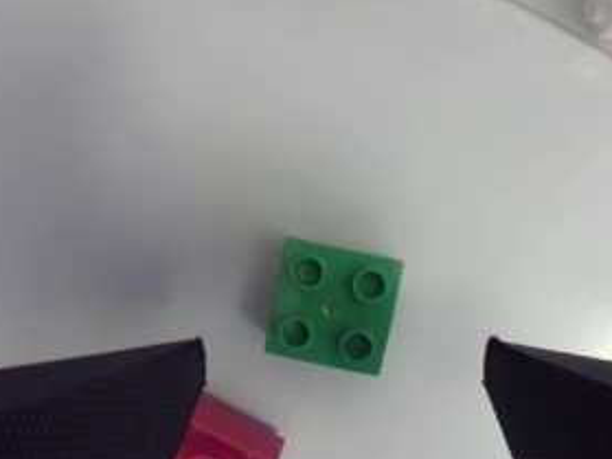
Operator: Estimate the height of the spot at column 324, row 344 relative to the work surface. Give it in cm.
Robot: Approximately 1.9 cm
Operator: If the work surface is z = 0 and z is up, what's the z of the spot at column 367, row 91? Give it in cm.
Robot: Approximately 0.0 cm
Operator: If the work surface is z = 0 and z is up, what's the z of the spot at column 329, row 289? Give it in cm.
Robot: Approximately 1.9 cm
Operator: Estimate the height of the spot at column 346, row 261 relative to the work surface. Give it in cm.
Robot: Approximately 2.0 cm
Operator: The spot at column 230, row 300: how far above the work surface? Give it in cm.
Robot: Approximately 0.0 cm
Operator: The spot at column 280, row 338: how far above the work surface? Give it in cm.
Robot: Approximately 2.1 cm
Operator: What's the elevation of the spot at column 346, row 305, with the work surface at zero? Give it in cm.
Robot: Approximately 1.9 cm
